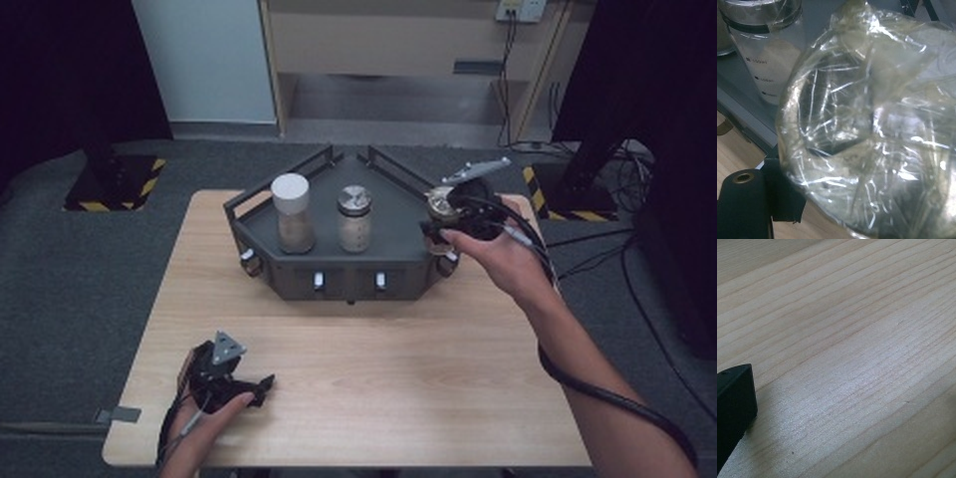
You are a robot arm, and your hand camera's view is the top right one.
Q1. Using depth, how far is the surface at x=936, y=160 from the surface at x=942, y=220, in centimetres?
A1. 1.8 centimetres

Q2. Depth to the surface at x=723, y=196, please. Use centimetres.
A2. 6.6 centimetres

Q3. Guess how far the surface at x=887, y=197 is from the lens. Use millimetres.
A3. 63 millimetres

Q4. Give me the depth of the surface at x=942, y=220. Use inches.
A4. 2.3 inches

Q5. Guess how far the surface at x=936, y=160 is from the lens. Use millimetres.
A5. 66 millimetres

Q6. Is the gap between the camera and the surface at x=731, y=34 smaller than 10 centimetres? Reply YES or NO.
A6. NO

